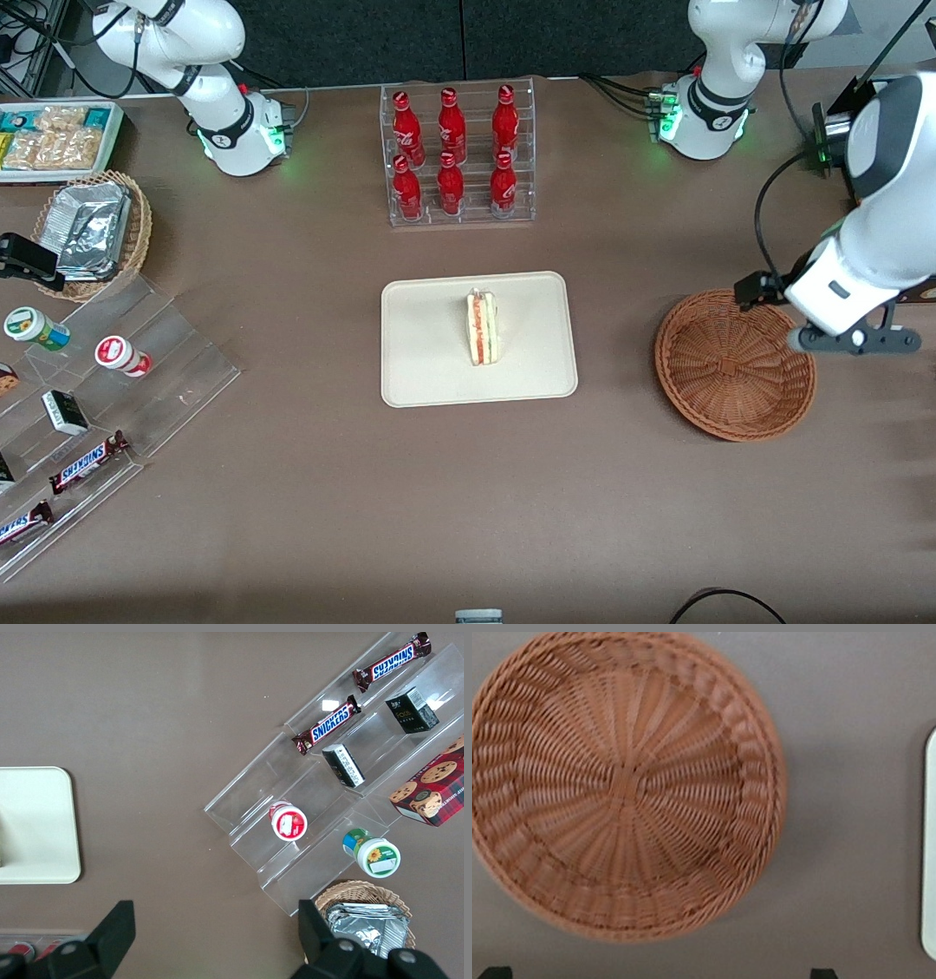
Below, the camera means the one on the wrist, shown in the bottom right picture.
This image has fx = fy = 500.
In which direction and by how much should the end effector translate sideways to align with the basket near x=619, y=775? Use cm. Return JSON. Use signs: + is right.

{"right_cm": -6.5}

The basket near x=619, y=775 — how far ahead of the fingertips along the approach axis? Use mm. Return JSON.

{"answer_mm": 325}

